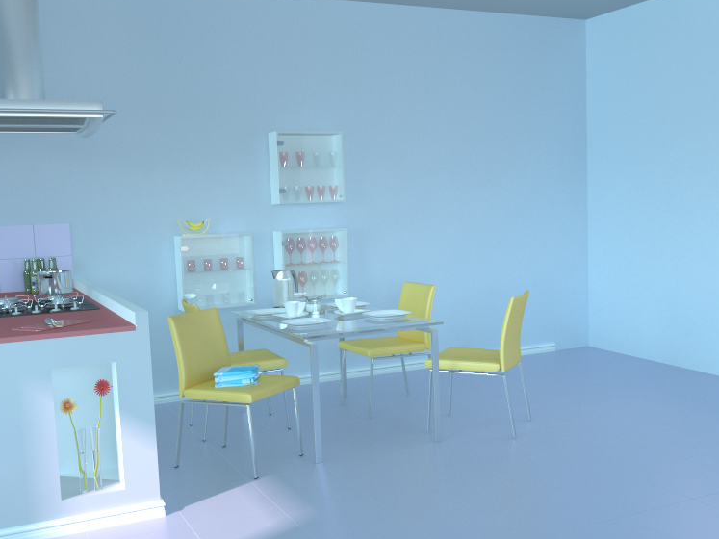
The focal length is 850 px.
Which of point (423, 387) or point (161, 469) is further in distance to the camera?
point (423, 387)

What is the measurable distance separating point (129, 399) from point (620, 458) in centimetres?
213

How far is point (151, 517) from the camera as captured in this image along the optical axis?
10.8ft

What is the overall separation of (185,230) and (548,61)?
117 inches

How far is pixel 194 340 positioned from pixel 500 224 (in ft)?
9.67

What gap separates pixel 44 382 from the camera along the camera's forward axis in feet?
10.2

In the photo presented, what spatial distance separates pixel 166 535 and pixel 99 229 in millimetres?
2441

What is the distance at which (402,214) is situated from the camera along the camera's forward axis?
5.90 m

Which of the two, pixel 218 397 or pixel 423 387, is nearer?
pixel 218 397

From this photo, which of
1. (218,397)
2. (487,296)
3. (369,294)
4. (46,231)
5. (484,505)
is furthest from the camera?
(487,296)

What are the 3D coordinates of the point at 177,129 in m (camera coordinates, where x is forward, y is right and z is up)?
(5.23, -1.10, 0.84)

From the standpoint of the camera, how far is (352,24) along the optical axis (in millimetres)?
5671

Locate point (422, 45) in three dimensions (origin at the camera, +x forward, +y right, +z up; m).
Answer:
(5.89, 0.43, 1.53)

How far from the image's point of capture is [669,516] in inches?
120

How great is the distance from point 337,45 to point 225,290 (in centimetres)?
177

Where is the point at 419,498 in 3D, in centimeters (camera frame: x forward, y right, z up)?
(338, 24, -91)

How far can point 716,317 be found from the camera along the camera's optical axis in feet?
17.6

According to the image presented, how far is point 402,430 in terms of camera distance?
4.40 metres

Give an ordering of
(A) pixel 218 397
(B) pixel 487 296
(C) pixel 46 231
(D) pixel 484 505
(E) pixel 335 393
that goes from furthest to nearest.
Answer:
(B) pixel 487 296 > (E) pixel 335 393 > (C) pixel 46 231 > (A) pixel 218 397 > (D) pixel 484 505

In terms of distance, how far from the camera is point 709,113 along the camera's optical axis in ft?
17.5

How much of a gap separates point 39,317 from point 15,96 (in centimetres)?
99

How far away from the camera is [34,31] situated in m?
3.88

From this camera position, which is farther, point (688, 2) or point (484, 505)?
point (688, 2)
